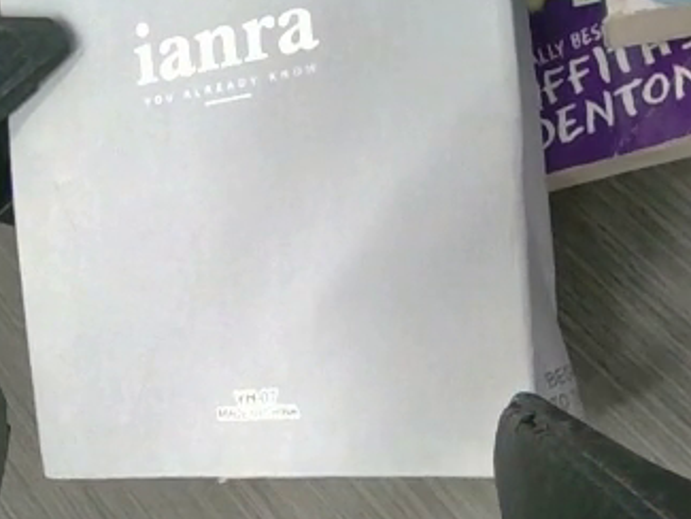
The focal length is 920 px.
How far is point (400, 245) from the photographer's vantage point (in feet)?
0.794

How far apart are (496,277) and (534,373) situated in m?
0.025

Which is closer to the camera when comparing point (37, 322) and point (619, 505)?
point (619, 505)

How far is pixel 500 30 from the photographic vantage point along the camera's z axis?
0.233 metres

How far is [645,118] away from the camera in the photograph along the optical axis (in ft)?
0.822

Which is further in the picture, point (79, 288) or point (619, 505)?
point (79, 288)

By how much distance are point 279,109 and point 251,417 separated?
0.086 meters

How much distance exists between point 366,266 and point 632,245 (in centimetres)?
8.5

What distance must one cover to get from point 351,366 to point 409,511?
0.083 m

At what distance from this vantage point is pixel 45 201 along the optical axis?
0.915 ft

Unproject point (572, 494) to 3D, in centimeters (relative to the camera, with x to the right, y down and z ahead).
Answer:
(2.8, 2.9, 11.4)

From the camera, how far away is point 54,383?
0.912ft

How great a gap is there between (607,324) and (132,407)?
14.3 centimetres

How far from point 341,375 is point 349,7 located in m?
0.098

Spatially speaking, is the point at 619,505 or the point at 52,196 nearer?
the point at 619,505

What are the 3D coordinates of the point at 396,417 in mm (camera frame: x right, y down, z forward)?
(13, 42, 244)

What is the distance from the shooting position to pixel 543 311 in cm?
23.6

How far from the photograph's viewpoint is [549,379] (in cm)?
23.7

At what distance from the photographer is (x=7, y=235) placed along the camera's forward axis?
1.326 ft

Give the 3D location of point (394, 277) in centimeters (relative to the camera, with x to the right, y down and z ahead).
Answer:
(1.2, 0.5, 24.3)

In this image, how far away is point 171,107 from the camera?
264mm
